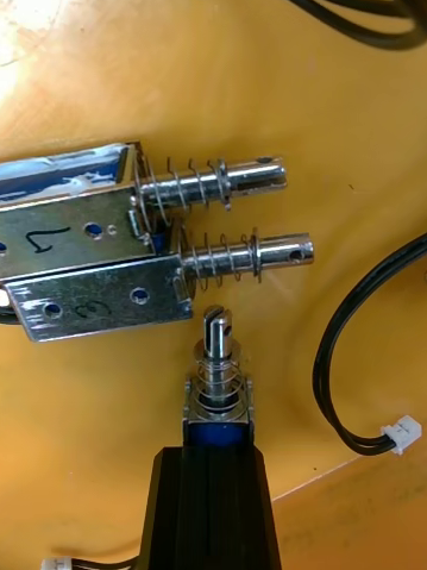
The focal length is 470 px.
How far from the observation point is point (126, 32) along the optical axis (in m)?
0.067

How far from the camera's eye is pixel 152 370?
107 mm

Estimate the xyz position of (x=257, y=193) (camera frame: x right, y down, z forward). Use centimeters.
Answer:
(0.7, -1.5, 7.5)

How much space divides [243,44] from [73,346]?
70 mm

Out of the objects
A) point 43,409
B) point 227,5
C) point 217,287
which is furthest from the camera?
point 43,409

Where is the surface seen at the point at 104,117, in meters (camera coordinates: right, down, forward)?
(-0.018, -0.027, 0.074)

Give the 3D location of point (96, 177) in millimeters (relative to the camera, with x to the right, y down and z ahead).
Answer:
(-17, -16, 69)

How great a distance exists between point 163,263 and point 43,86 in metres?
0.034

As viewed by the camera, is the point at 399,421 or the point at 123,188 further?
the point at 399,421

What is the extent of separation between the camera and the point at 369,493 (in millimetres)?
120

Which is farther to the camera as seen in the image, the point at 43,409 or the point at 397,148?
the point at 43,409

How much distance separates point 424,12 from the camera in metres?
0.065

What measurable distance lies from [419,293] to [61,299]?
0.226ft

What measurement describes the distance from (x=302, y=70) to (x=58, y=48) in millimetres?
38

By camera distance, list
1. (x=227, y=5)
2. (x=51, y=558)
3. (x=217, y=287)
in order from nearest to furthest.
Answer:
(x=227, y=5)
(x=217, y=287)
(x=51, y=558)

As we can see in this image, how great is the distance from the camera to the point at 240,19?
0.066 metres

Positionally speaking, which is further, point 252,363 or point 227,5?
point 252,363

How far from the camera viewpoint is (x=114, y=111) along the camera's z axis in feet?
0.241

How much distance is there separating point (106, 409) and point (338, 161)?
7.8 cm

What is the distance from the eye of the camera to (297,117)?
0.074 metres

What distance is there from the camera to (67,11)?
0.065 meters

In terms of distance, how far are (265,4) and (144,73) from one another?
0.021 metres

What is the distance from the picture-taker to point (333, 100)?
7.3cm
